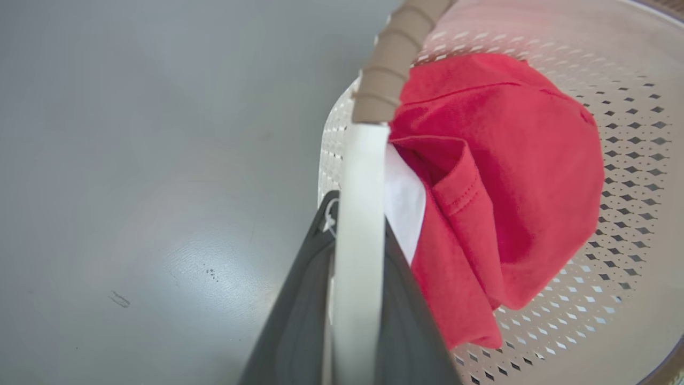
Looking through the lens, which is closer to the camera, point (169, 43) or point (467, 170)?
point (467, 170)

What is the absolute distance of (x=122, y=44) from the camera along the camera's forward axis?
205 millimetres

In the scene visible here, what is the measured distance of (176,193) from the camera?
0.223 meters

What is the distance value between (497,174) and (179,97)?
24.0 centimetres

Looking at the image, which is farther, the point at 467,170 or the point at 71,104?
the point at 71,104

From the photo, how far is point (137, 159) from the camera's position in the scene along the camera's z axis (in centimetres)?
21.6

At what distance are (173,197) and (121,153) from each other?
0.182 ft

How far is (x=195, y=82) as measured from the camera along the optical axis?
215mm

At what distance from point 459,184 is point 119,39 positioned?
0.276m

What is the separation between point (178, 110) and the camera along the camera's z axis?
0.709 feet

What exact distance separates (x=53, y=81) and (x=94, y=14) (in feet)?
0.210

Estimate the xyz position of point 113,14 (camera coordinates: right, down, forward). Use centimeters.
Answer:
(-18.4, -13.7, 20.1)

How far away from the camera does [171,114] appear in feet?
0.708

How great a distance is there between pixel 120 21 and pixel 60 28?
48 mm

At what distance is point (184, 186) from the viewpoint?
22.3 centimetres

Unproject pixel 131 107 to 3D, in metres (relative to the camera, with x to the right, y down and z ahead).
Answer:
(-0.173, -0.063, 0.211)

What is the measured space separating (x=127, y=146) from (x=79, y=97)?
0.177 feet

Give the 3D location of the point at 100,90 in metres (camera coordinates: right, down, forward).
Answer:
(-0.196, -0.076, 0.206)

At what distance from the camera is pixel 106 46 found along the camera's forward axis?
0.203m

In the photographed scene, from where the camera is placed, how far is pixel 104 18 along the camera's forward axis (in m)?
0.200
